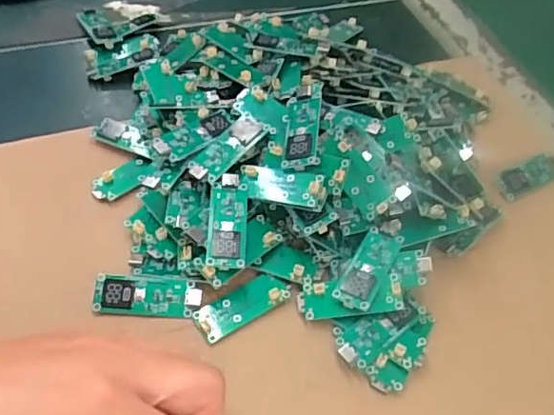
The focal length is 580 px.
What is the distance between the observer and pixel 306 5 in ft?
1.530

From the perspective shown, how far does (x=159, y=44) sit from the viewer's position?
0.416 meters

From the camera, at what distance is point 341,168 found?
29.3 cm

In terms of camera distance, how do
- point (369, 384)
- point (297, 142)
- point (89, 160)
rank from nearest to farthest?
1. point (369, 384)
2. point (297, 142)
3. point (89, 160)

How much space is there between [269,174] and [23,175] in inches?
6.18

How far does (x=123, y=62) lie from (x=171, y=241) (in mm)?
153

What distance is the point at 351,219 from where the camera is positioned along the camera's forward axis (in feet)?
0.988

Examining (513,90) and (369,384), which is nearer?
(369,384)

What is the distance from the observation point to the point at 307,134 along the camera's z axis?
12.08 inches

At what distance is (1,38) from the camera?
40.7 centimetres

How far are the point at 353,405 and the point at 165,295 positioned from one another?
10.5 centimetres

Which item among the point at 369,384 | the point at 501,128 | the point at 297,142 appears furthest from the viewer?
the point at 501,128

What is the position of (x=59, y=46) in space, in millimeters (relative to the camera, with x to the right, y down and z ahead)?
(-152, -113, 408)

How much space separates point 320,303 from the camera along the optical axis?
289 mm

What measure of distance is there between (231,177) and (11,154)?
0.469 ft

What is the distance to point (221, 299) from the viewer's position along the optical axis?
0.957 ft

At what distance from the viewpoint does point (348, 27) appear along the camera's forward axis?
0.455 metres

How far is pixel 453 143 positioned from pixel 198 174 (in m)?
0.146

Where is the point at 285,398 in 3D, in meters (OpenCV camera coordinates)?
(0.004, 0.087, 0.264)

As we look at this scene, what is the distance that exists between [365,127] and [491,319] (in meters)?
0.122

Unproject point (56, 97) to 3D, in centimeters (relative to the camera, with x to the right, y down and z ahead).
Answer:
(-14.8, -7.4, 39.0)

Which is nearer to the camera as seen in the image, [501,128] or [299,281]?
[299,281]

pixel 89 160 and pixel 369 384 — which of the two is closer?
pixel 369 384
